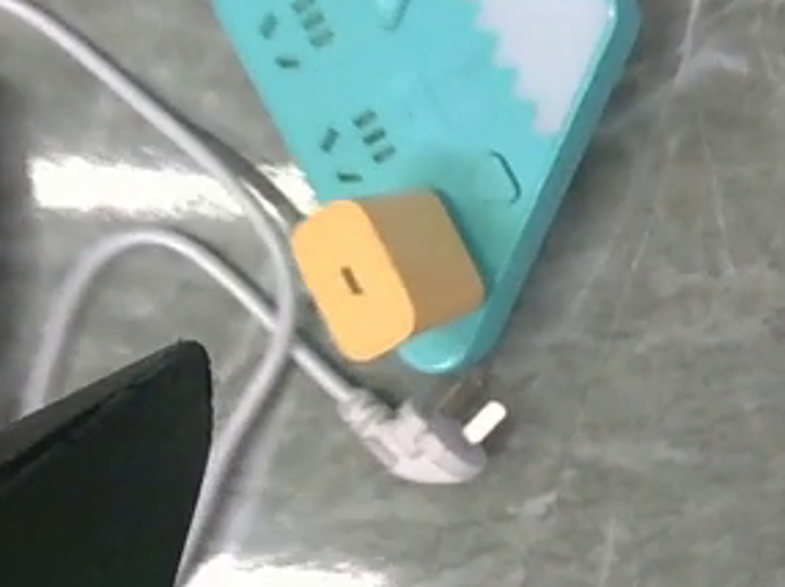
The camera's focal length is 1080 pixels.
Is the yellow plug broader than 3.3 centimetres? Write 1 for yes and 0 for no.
1
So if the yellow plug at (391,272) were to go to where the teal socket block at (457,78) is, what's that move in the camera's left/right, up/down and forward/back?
1.4 centimetres right, 5.7 centimetres up, 3.9 centimetres forward
